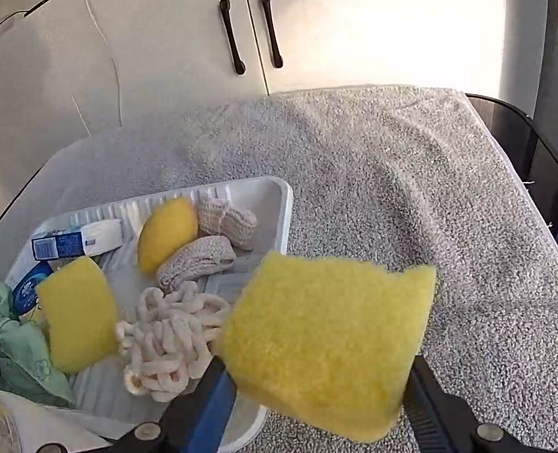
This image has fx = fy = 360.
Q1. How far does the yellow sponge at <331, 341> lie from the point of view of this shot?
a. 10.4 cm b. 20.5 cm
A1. a.

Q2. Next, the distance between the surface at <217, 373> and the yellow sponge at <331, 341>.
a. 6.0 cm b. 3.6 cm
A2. b.

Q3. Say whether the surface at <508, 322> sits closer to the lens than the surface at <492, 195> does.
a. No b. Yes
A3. b.

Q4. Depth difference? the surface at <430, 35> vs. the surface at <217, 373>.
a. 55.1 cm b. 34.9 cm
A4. b.

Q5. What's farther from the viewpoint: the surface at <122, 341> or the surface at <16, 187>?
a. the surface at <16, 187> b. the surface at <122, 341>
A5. a.

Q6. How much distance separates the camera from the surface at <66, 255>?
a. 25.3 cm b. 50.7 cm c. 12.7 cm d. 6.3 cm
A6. a.

